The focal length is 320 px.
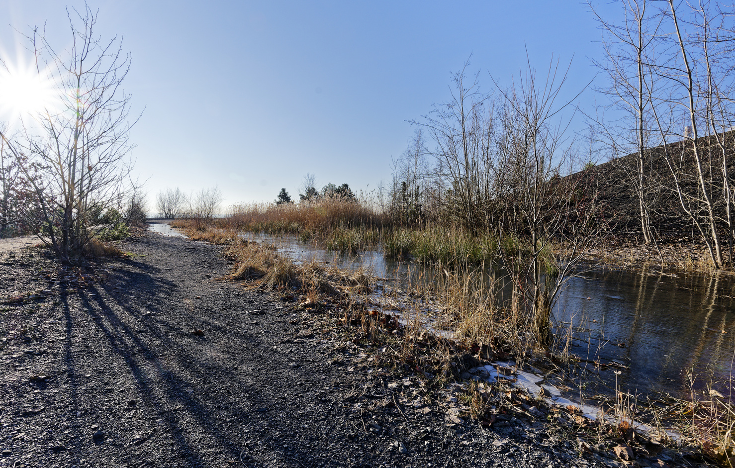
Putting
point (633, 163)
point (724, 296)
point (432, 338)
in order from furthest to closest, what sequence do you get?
point (633, 163) → point (724, 296) → point (432, 338)

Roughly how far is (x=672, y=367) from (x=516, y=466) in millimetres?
2336

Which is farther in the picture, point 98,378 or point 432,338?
point 432,338

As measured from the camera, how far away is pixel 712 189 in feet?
32.7

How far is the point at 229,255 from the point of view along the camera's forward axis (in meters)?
7.67

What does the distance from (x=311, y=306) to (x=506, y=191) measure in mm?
3047

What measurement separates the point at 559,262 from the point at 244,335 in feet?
10.9

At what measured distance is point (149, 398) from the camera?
201cm

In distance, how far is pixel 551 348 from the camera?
291 centimetres

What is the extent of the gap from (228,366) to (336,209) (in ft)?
35.2

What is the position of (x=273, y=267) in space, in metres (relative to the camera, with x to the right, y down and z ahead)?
(-1.59, 0.57, 5.53)

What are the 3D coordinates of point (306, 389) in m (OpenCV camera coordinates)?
(-0.42, 1.06, 2.24)

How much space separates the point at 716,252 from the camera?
294 inches

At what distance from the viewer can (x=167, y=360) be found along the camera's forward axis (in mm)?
2543

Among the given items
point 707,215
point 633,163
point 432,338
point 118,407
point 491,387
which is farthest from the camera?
point 633,163

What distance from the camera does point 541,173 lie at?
3.11 m

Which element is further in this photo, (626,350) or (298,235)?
(298,235)

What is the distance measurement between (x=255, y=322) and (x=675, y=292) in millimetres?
6874

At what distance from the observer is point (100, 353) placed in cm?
258

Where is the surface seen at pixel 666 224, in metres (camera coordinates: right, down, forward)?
(10.56, -0.33, 11.25)

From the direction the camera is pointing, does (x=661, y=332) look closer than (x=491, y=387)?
No

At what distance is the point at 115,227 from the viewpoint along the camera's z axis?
24.1 ft

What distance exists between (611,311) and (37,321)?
661 centimetres
